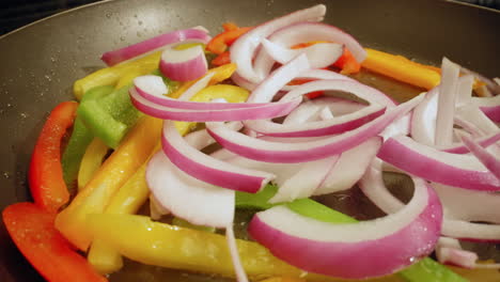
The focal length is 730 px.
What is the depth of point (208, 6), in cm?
35.6
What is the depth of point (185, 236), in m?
0.232
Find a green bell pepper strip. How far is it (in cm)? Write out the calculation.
Location: (79, 139)
Endpoints: (65, 182), (98, 87)
Apparent size = sqrt((98 - 65)**2 + (182 - 87)**2) = 101 px
Real size ~ 3.7 cm
Distance from the camera = focal length * real size / apparent size = 730 * 3.7 / 101 = 26.7 cm
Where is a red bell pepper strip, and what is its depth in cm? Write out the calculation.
Location: (50, 159)
Endpoints: (43, 208), (61, 103)
Apparent size = sqrt((61 - 43)**2 + (208 - 103)**2) = 107 px
Real size ~ 3.8 cm
Distance from the camera = focal length * real size / apparent size = 730 * 3.8 / 107 = 25.9 cm
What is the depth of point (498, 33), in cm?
33.3
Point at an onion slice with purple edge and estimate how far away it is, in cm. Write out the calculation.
Location: (305, 147)
Endpoints: (219, 143), (420, 100)
Apparent size = sqrt((420 - 219)**2 + (143 - 100)**2) = 206 px
Real size ~ 6.9 cm
Distance from the camera = focal length * real size / apparent size = 730 * 6.9 / 206 = 24.5 cm
